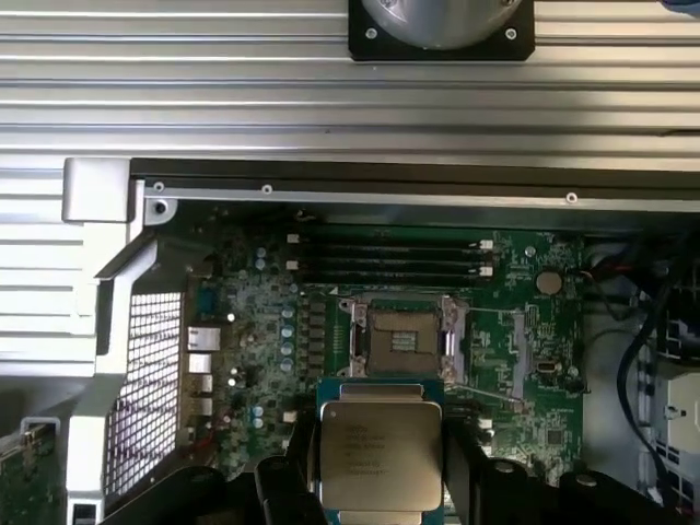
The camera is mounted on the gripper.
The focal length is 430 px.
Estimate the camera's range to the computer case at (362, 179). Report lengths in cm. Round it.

19 cm

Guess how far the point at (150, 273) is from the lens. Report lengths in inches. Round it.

9 in

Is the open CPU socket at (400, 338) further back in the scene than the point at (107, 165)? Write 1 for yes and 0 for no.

1

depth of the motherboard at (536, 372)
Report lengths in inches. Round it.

13 in

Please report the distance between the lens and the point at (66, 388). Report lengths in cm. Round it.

36 cm

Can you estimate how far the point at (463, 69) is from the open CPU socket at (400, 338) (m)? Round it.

0.24 m

